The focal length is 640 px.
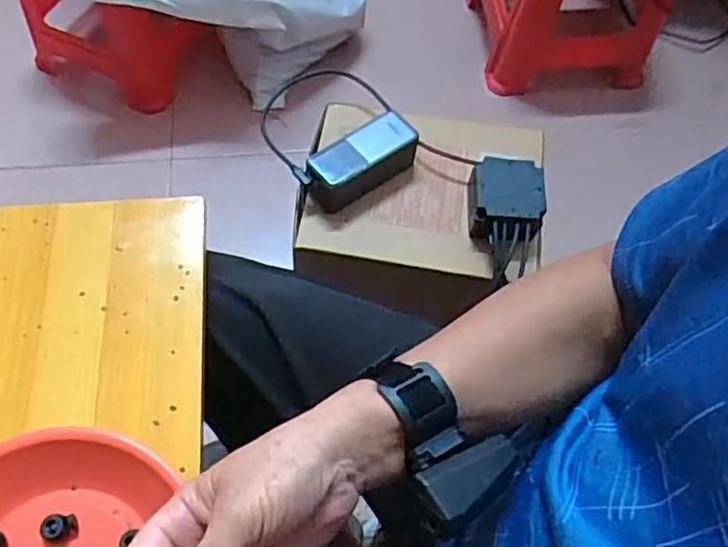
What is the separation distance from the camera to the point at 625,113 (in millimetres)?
1193

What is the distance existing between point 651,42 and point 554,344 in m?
1.013

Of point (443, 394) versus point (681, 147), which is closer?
point (443, 394)

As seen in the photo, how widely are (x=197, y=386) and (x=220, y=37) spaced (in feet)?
2.538

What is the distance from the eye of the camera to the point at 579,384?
40.1cm

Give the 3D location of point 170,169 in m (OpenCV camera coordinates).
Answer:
(-0.344, -0.184, 1.121)

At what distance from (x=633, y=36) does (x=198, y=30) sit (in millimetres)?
761

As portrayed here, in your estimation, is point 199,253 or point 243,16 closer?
point 199,253

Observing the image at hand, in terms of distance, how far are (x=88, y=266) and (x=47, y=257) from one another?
1.43 inches

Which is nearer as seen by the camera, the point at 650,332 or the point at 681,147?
the point at 650,332

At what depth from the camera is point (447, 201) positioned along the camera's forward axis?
0.770m

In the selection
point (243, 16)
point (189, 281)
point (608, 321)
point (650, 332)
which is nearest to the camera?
point (650, 332)

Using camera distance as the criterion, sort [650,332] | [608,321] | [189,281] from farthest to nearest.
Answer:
1. [189,281]
2. [608,321]
3. [650,332]

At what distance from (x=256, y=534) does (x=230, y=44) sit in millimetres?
937

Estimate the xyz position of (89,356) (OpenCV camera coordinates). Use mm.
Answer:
(-205, 62, 459)

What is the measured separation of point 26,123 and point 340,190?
693mm

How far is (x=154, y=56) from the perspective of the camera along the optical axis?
40.88 inches

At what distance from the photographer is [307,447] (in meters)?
0.328

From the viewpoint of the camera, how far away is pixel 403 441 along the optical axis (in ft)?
1.174

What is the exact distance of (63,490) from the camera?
0.406 m

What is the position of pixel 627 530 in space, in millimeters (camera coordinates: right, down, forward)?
(125, 123, 310)

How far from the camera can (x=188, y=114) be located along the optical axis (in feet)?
3.746

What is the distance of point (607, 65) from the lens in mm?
1222
